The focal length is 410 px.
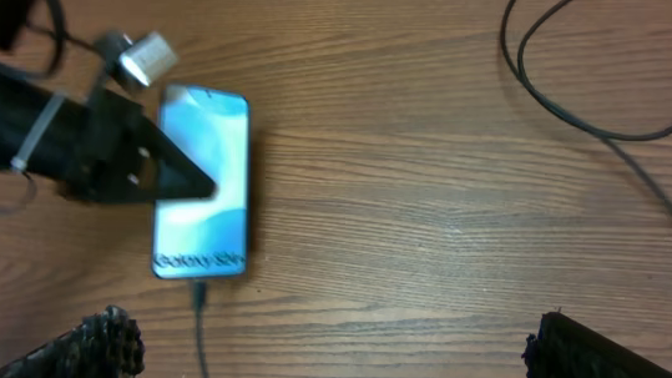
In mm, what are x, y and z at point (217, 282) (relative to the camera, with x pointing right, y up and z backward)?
(-112, -89, -386)

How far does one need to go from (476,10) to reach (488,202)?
21.2 cm

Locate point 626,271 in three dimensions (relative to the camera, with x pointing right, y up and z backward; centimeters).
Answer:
(23.5, -6.7, -32.2)

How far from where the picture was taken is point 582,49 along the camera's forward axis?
38.6 cm

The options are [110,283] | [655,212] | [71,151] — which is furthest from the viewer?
[110,283]

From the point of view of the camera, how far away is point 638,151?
34.7 cm

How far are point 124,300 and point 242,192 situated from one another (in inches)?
6.92

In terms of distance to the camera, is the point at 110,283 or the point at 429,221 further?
the point at 110,283

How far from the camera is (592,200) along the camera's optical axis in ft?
1.126

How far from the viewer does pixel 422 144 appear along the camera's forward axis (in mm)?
389

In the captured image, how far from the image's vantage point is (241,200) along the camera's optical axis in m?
0.343

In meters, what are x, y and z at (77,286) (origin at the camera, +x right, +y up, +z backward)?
(-0.263, -0.099, -0.414)

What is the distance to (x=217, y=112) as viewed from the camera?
34.9 cm

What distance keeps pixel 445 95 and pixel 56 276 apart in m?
0.441

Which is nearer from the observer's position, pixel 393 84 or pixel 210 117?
pixel 210 117

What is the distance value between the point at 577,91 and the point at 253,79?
1.085ft

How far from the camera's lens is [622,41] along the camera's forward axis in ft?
1.250

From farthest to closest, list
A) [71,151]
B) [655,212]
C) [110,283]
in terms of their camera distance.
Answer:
[110,283]
[655,212]
[71,151]

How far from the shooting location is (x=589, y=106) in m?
0.368

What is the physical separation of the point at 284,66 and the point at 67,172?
0.260 metres

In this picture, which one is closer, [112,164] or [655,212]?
[112,164]

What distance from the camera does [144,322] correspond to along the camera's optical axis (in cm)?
38.8

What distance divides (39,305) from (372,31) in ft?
1.481
